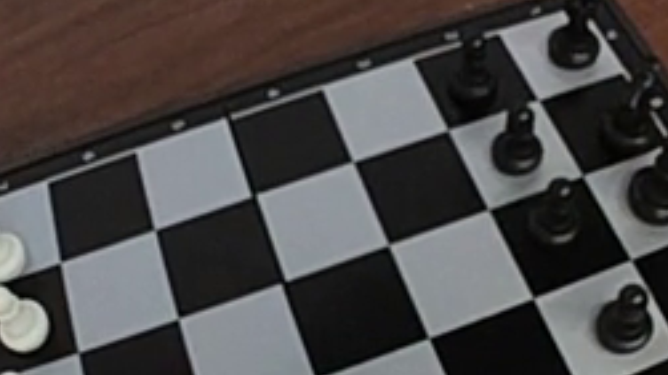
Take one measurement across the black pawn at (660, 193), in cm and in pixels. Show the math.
Real size ≈ 2.2 cm
Edges: (660, 152), (660, 224)
Size in the image = 224 - 152 = 72 px
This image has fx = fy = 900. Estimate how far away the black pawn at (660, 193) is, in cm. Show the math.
Depth = focal length × real size / size in the image = 900 × 2.2 / 72 = 27.5 cm
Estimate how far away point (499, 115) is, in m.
0.285
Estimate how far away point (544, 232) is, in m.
0.255
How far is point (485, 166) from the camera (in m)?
0.275
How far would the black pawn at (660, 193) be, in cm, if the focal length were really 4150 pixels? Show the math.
Depth = focal length × real size / size in the image = 4150 × 2.2 / 72 = 126.8 cm
